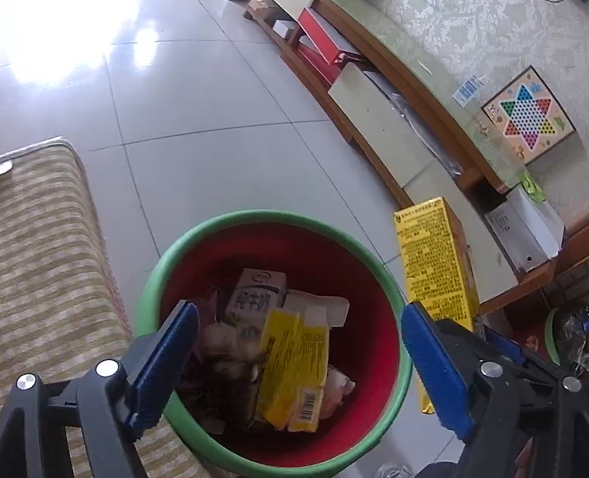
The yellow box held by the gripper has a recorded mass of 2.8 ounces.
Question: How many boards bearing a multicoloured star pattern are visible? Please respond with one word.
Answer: One

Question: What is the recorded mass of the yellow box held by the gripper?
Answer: The recorded mass of the yellow box is 2.8 ounces.

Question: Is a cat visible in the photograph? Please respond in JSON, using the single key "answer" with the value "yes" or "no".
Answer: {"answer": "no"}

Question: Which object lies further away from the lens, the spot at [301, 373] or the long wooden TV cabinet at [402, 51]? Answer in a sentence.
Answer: The long wooden TV cabinet is deeper.

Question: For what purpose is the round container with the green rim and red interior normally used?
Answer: It is normally used for collecting and holding household waste.

